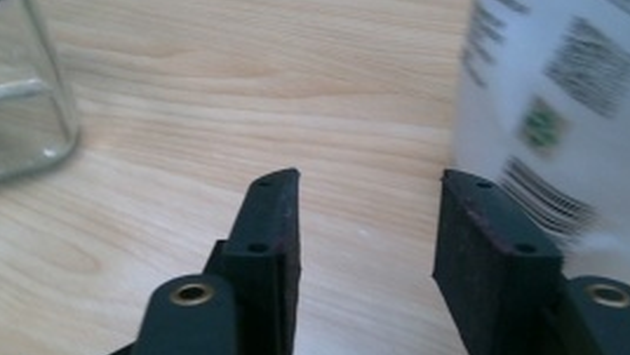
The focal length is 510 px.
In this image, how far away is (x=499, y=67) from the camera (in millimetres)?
133

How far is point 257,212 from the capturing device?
87mm

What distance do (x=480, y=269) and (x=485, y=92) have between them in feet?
0.242

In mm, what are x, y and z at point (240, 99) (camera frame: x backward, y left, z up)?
(-232, 33, 35)

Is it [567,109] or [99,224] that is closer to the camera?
[567,109]

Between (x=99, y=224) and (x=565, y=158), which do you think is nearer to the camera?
(x=565, y=158)

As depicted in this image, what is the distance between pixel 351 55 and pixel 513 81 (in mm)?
141

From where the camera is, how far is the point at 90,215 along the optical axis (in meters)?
0.180

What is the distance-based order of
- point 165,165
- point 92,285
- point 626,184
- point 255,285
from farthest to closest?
point 165,165
point 92,285
point 626,184
point 255,285

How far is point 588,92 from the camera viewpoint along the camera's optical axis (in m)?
0.112

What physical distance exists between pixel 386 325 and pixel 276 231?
0.079 metres

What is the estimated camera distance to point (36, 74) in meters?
0.185

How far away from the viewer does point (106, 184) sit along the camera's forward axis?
0.191 meters

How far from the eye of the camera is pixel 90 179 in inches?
7.62

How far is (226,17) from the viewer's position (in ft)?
0.961

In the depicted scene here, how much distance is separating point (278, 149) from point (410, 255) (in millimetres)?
71

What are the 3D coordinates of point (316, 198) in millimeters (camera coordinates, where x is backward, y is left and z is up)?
(-185, -1, -8)

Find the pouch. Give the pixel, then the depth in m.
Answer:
[619,64], 0.105 m
